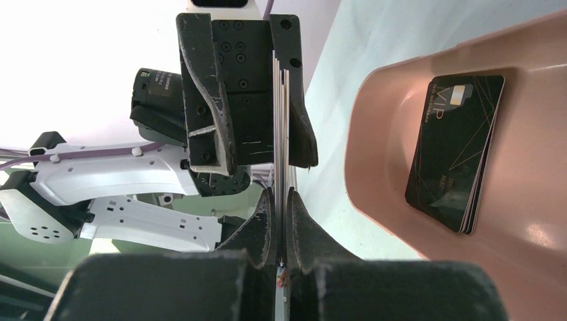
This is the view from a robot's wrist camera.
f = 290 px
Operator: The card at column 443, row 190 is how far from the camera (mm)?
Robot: 171 millimeters
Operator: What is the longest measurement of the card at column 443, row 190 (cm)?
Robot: 8.5 centimeters
